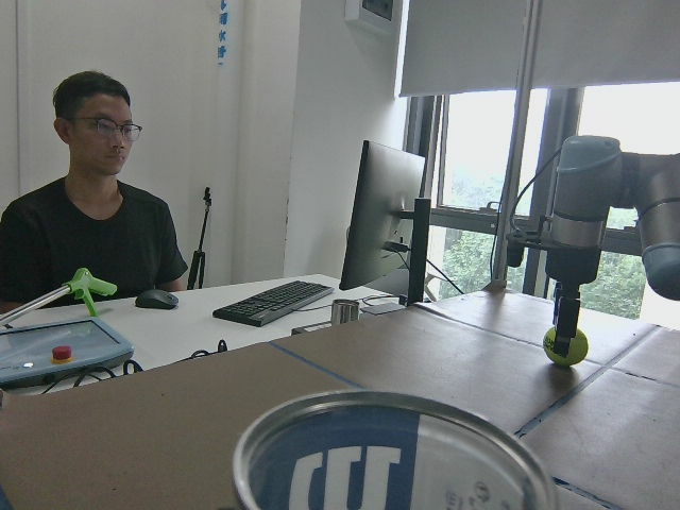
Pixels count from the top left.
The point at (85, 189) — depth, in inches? About 49.9 in
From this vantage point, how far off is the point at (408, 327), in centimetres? About 94.4 cm
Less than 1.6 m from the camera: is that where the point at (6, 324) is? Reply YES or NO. YES
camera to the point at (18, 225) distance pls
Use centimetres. About 118.4 cm
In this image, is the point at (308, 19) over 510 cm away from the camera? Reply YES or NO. NO
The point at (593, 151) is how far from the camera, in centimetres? About 68.0 cm
